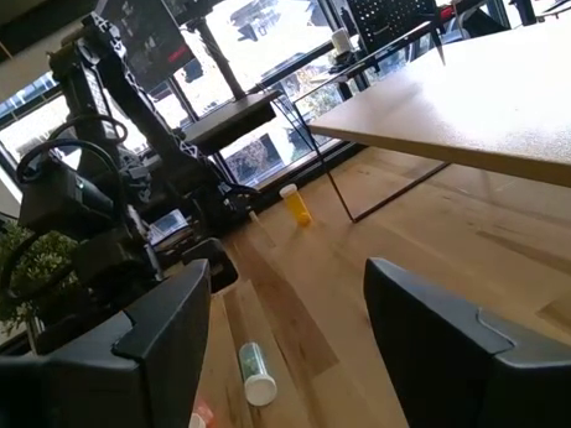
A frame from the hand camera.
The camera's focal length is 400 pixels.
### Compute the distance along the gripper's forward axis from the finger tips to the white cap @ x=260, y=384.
6.4 inches

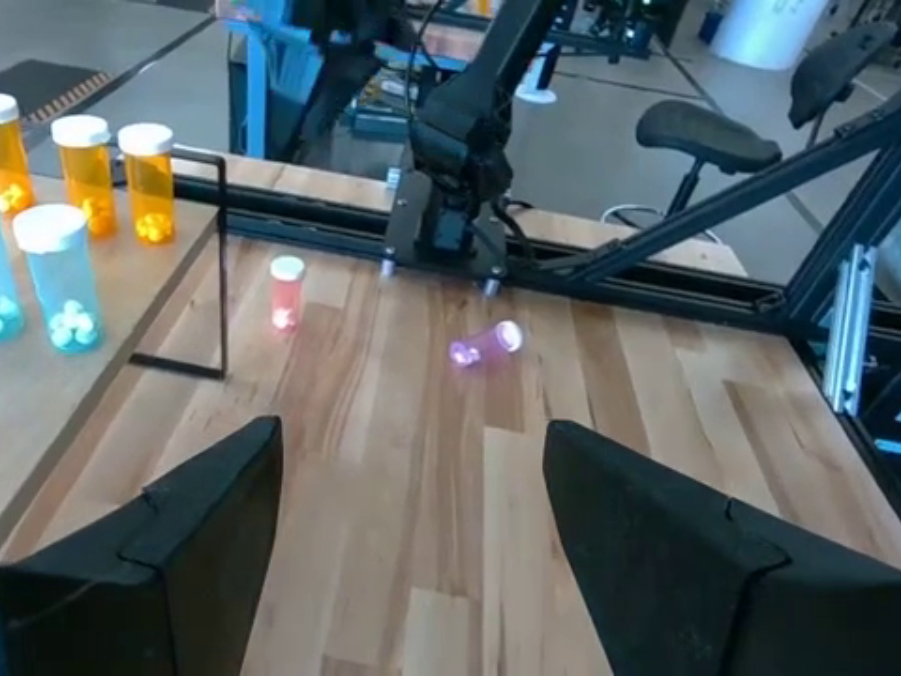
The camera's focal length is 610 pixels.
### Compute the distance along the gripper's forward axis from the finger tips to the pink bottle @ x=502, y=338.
16.0 inches

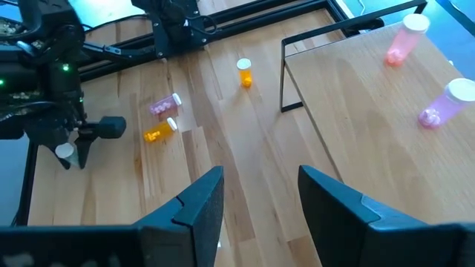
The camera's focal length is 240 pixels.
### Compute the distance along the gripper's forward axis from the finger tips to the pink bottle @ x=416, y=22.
7.9 inches

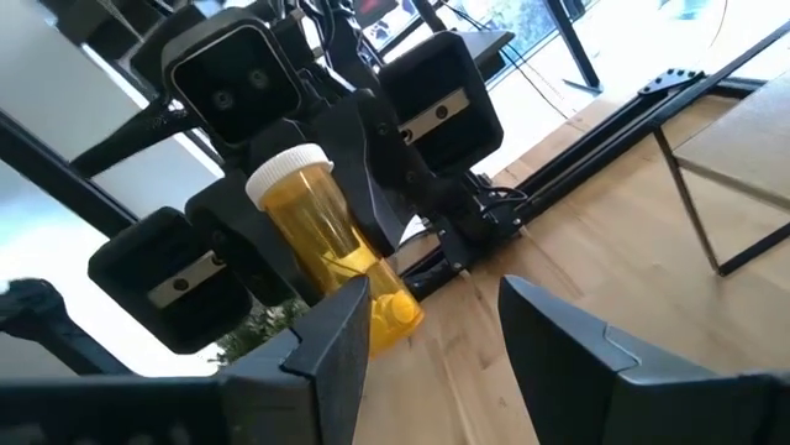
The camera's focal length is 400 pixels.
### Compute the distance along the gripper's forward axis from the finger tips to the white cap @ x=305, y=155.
0.7 inches

